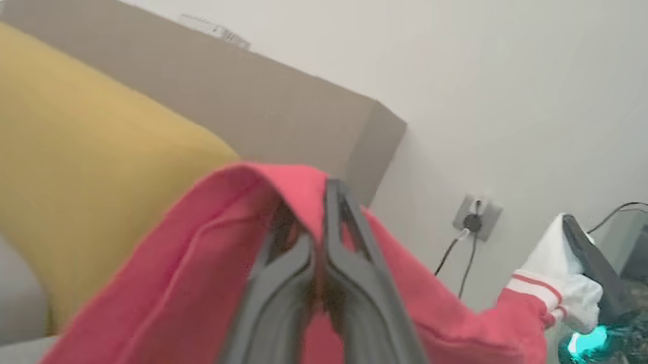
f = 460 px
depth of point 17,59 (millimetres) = 1091
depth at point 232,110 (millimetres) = 1139
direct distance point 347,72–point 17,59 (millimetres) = 859
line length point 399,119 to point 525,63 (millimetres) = 345
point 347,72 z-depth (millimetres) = 1353
